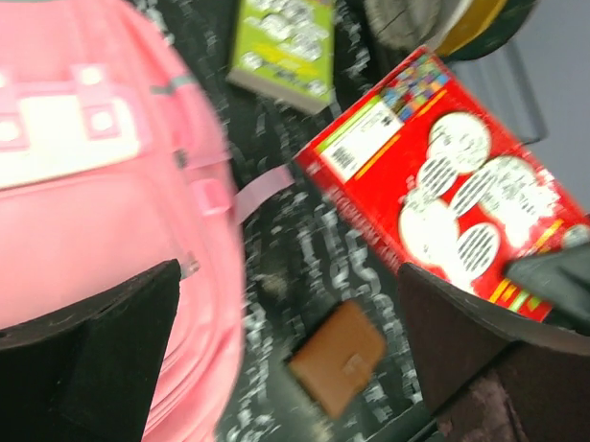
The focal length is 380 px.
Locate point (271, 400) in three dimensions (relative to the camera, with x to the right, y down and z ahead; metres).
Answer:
(-0.024, 0.179, 0.372)

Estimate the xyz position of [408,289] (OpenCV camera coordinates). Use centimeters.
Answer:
(4.1, 2.5, 13.7)

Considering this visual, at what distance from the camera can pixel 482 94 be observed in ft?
2.475

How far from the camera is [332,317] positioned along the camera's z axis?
1.394 ft

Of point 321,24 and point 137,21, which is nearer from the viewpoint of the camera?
point 137,21

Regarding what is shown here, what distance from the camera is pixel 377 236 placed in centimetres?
23.6

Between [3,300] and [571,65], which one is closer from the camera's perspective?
[3,300]

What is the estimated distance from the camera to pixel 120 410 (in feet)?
0.323

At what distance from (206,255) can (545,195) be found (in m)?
0.257

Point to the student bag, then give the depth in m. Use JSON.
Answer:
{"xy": [80, 178], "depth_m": 0.247}

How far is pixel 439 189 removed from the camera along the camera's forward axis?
245 mm

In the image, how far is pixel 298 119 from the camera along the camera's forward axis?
0.490 metres

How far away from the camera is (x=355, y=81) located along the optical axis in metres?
0.571

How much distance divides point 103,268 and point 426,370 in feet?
0.681

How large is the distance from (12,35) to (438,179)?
297 millimetres

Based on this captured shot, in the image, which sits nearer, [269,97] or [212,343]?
[212,343]

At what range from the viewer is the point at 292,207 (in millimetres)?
447

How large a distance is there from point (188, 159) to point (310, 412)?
0.936ft
